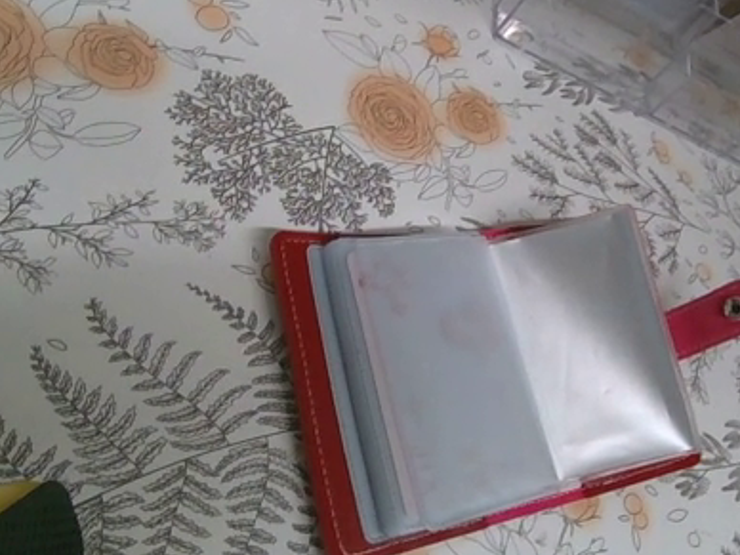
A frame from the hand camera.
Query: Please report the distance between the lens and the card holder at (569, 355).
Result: Roughly 0.27 meters.
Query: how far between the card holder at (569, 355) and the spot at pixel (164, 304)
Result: Estimated: 0.14 meters.
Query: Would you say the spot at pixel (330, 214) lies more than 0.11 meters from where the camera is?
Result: Yep
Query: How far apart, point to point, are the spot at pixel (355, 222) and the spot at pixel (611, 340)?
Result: Straight line: 0.10 meters.
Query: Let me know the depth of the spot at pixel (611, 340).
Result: Maybe 0.27 meters.
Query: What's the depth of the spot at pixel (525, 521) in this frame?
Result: Roughly 0.25 meters.
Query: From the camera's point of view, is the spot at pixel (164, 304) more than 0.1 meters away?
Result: Yep
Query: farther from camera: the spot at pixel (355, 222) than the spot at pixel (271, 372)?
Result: Yep
